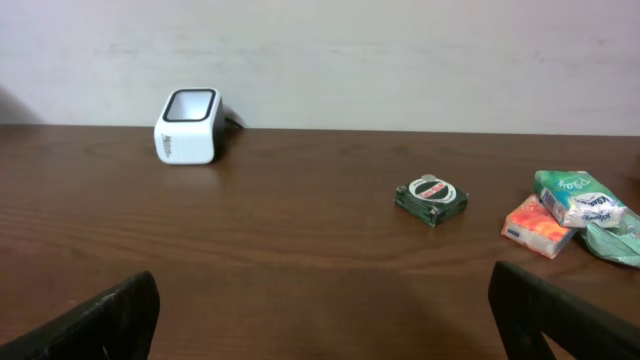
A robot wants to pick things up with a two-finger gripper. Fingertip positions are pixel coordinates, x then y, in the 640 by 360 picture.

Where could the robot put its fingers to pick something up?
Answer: [[396, 207], [468, 206]]

